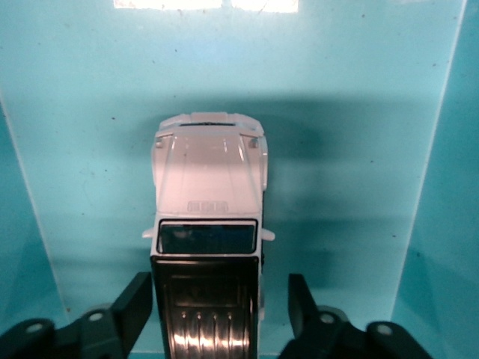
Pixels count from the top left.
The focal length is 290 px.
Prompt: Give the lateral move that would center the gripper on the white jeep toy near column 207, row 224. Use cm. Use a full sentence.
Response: The arm's lateral step to align the jaws with the white jeep toy near column 207, row 224 is 0.3cm to the left.

